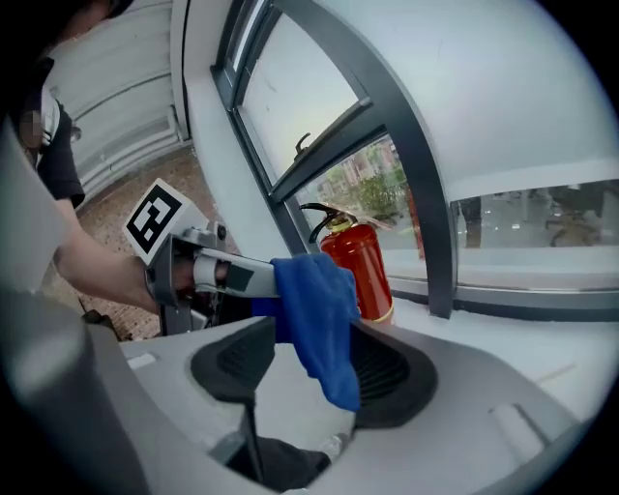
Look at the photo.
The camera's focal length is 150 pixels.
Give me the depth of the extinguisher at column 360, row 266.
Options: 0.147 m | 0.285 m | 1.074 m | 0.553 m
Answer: 0.285 m
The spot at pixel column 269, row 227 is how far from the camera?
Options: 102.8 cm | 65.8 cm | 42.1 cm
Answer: 102.8 cm
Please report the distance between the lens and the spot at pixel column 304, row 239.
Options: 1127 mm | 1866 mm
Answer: 1127 mm
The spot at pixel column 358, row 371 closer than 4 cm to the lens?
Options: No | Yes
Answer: No
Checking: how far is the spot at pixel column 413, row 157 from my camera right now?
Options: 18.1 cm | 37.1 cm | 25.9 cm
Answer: 25.9 cm
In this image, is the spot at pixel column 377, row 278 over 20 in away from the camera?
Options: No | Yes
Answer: No
